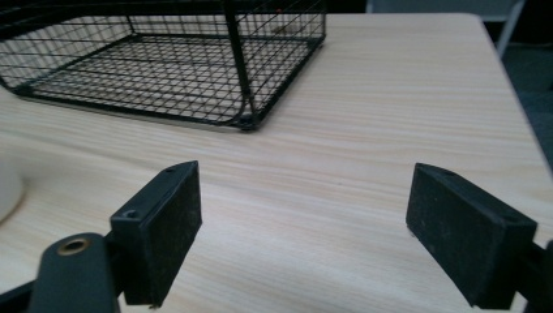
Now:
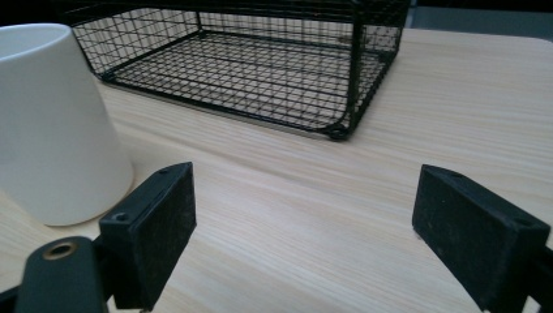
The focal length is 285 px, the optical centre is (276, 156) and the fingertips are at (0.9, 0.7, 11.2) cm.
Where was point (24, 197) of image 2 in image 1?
out of view
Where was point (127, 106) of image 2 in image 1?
[38, 118]
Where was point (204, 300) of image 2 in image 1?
out of view
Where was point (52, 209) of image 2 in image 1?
out of view
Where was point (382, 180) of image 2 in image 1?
[284, 168]
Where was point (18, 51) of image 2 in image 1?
out of view
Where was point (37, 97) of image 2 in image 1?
out of view
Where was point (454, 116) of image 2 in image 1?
[370, 96]
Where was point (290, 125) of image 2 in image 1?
[199, 121]
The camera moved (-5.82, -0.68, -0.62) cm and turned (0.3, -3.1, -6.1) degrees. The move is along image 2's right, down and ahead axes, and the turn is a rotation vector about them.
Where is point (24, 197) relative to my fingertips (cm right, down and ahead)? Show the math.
Match in image 1: out of view, so can't triangulate
Estimated depth ≈ 15.7 cm
Right of the camera ≈ -14.1 cm
Down from the camera ≈ 2.3 cm
Offset = (right, down, depth) − fingertips = (-14.1, 2.3, 15.7) − (0.9, 0.7, 11.2) = (-15.0, 1.6, 4.5) cm
Between the fingers? no
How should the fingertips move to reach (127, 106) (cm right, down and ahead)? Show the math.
Match in image 1: (38, 118)
Lens distortion: small
Without the rotation = (38, 118) rotated by (-0.3, 3.1, 6.1) degrees = (68, 98)
Disparity in x = 68 − 127 = -59 px
Pixels from centre = 68 − 276 = -208 px
Depth = (focal length × move right − pixels from centre × move ahead) ÷ disparity = (285 × (-5.82) − (-208) × (-0.62)) ÷ (-59) = (-1658.7 − 128.96) ÷ (-59) = -1787.66 ÷ (-59) = 30.3 cm
Right of the camera ≈ -16.0 cm
Down from the camera ≈ -5.4 cm
Offset = (right, down, depth) − fingertips = (-16.0, -5.4, 30.3) − (0.9, 0.7, 11.2) = (-16.9, -6.1, 19.1) cm
Between the fingers? no
